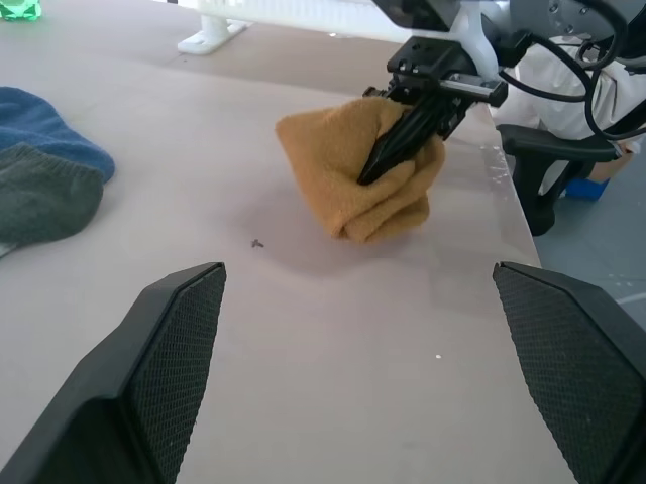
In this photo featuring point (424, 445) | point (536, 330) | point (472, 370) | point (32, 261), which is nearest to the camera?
point (536, 330)

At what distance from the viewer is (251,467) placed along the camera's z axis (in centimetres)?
14.7

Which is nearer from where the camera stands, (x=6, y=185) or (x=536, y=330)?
(x=536, y=330)

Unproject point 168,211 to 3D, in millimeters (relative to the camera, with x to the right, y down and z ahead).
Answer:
(-102, -22, 261)

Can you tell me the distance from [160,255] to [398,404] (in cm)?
15.2

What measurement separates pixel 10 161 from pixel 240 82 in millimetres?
260

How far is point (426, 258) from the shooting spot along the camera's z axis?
245 millimetres

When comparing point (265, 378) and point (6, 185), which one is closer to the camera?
point (265, 378)

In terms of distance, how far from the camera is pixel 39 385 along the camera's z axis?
16.1 cm

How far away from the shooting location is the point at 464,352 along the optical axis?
195mm

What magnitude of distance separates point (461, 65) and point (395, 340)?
167 mm

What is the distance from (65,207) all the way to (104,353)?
0.212m

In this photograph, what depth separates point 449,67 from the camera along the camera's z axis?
0.233m

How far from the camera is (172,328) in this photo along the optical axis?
70 millimetres

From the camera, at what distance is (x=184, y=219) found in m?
0.256

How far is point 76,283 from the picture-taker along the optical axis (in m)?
0.208

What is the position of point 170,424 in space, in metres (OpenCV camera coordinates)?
(-0.026, 0.031, 0.068)

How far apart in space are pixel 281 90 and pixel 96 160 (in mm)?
225

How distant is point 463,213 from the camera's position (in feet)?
0.944

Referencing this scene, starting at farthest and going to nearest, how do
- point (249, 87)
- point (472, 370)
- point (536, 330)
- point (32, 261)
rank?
point (249, 87) > point (32, 261) > point (472, 370) > point (536, 330)

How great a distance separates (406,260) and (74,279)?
0.610ft

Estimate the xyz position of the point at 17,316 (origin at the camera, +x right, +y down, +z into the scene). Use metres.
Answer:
(-0.147, 0.034, 0.189)

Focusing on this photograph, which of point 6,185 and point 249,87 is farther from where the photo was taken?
point 249,87
